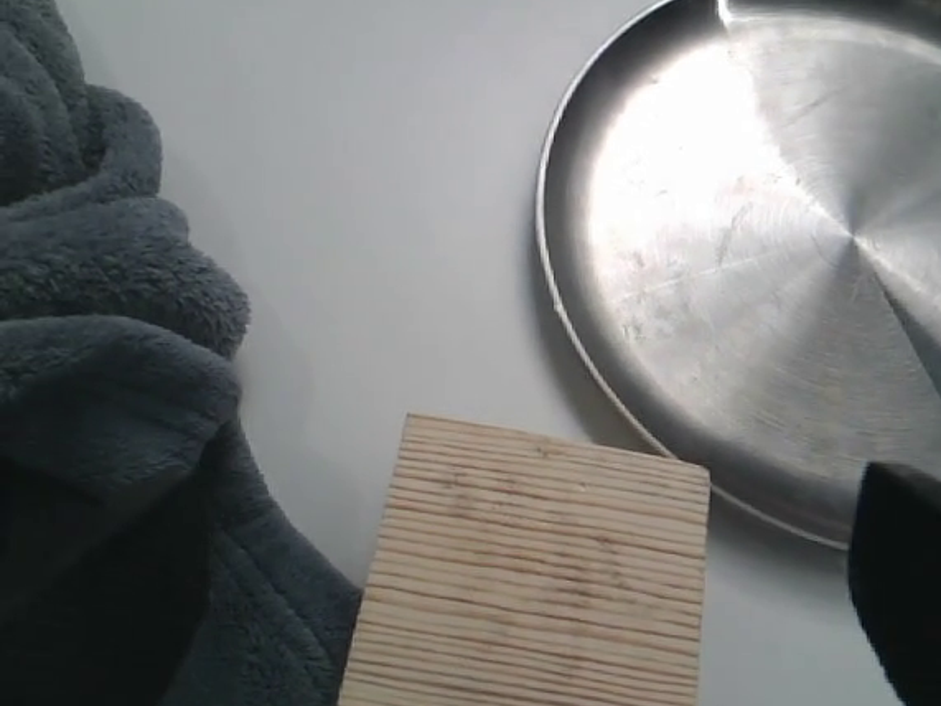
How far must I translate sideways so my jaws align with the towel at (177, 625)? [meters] Probably 0.049 meters left.
